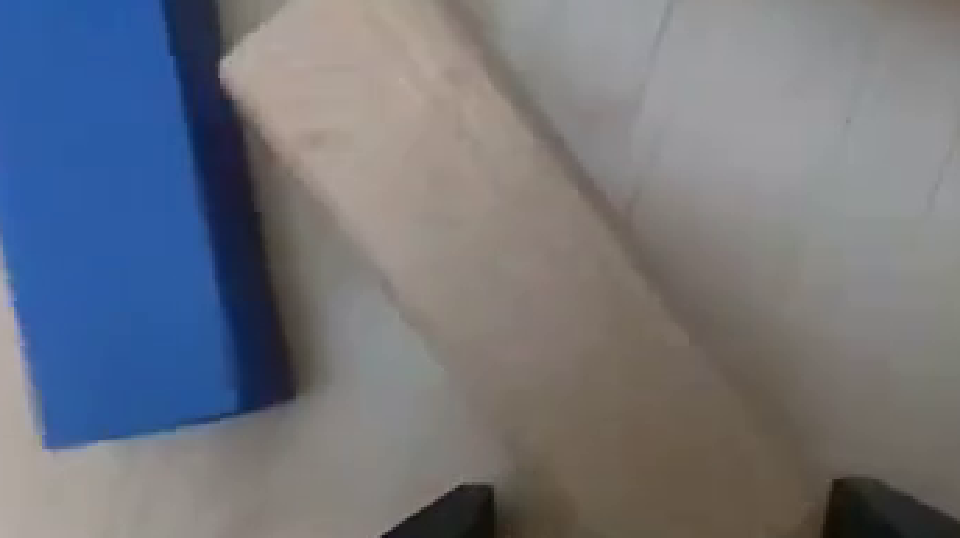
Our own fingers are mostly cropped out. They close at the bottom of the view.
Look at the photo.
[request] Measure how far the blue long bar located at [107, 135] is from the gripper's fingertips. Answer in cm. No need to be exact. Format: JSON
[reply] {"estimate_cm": 8}
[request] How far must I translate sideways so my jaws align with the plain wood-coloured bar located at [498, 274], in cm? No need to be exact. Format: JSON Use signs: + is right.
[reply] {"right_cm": -2}
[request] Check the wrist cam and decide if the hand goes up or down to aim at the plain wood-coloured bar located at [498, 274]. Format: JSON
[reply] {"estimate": "up"}
